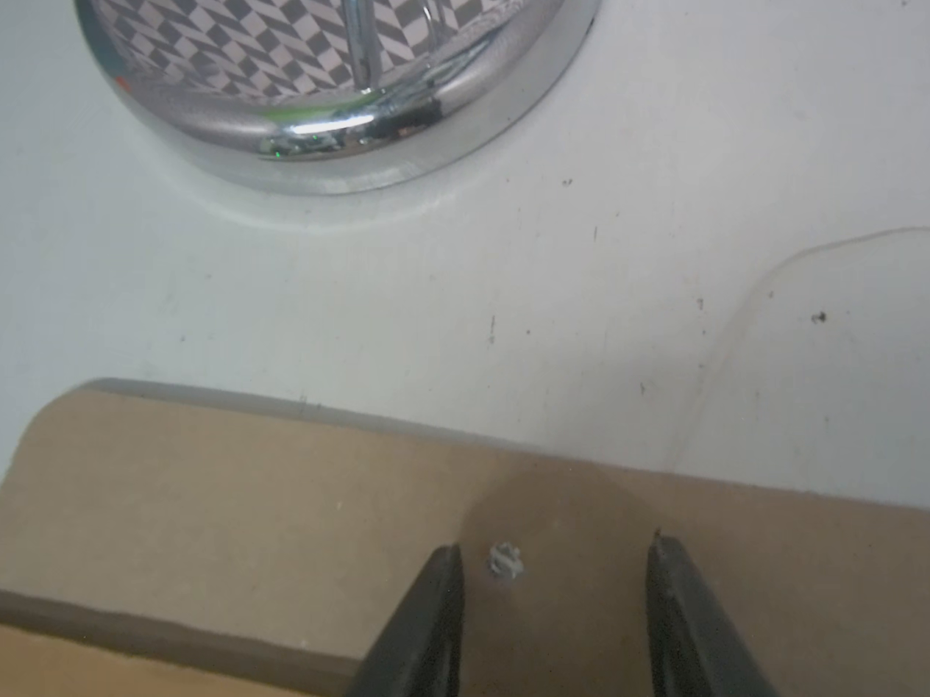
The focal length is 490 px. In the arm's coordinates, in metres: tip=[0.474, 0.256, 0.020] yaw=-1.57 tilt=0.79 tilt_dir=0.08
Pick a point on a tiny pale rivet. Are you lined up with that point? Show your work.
Tiny pale rivet: at (504, 562)
Spot straight below the gripper: (541, 557)
Offset right in the picture ~ -0.007 m
Offset up in the picture ~ -0.001 m
Picture right, in the arm's axes = (cos(yaw), sin(yaw)) = (cos(-1.57), sin(-1.57)) = (0.001, -1.000)
Picture up, in the arm's axes = (-sin(yaw), cos(yaw)) = (1.000, 0.001)
Move = offset right * picture right + offset up * picture up = -0.007 * (0.001, -1.000) + (-0.001) * (1.000, 0.001) = (-0.001, 0.007) m
Target = tip + move = (0.474, 0.256) + (-0.001, 0.007) = (0.473, 0.263) m
Length of the move = sqrt((-0.001)**2 + 0.007**2) = 0.007 m
Lined up (within 0.02 m)? 0.007 < 0.02, so yes
